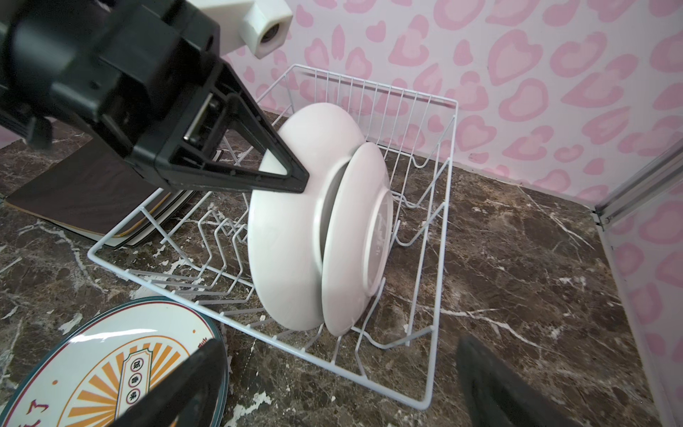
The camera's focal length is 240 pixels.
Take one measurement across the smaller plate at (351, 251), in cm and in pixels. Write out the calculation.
Actual size ≈ 16.3 cm
Edge pixels: (340, 335), (376, 146)
Size in the image = √((376 − 340)² + (335 − 146)²) = 192 px
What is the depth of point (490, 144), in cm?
49.1
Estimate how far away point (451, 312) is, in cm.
33.0
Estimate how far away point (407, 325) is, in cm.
31.7
